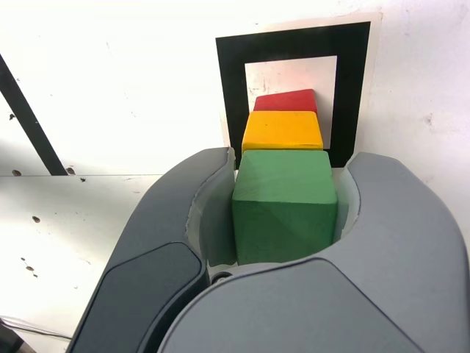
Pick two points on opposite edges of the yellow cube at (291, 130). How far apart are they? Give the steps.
Physical size ≈ 3.8 cm
Edges: (245, 132), (319, 129)
Apparent size = √((319 − 245)² + (132 − 129)²) = 74 px
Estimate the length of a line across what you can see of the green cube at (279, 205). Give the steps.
Physical size ≈ 3.6 cm
Edges: (233, 208), (336, 202)
Apparent size = √((336 − 233)² + (208 − 202)²) = 103 px
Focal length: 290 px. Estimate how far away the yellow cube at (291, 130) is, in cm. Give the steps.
Depth = focal length × physical size ÷ apparent size = 290 × 3.8 ÷ 74 = 14.9 cm
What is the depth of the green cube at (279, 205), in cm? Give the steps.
Depth = focal length × physical size ÷ apparent size = 290 × 3.6 ÷ 103 = 10.1 cm
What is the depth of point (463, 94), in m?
0.19
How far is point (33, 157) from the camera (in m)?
0.28
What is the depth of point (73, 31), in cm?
20.1
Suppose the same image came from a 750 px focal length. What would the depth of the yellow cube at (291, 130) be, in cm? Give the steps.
Depth = focal length × physical size ÷ apparent size = 750 × 3.8 ÷ 74 = 38.5 cm
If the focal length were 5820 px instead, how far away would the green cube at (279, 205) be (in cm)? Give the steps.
Depth = focal length × physical size ÷ apparent size = 5820 × 3.6 ÷ 103 = 203.4 cm
